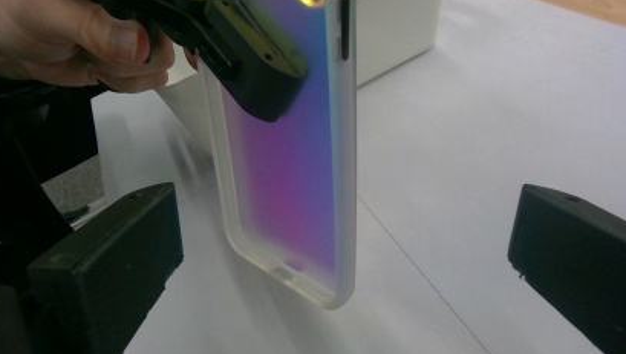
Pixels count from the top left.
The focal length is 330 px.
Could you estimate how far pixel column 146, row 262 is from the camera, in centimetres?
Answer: 7.3
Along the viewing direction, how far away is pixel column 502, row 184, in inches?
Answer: 9.4
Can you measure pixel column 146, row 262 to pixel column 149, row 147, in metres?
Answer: 0.321
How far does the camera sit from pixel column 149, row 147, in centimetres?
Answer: 35.8
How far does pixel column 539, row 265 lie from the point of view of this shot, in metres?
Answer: 0.080
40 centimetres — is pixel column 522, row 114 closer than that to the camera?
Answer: yes
